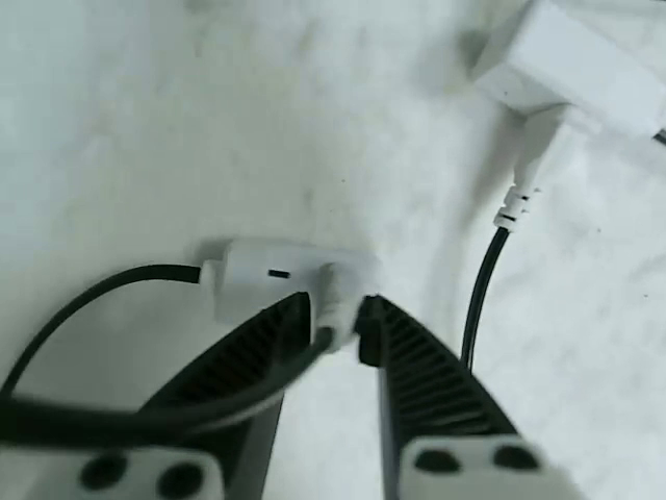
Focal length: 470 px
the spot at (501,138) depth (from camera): 15.8 cm
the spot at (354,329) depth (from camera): 12.6 cm
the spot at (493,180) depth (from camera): 15.9 cm
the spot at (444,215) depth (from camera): 15.9 cm
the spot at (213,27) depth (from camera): 15.1 cm
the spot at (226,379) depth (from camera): 10.1 cm
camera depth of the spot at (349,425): 16.3 cm
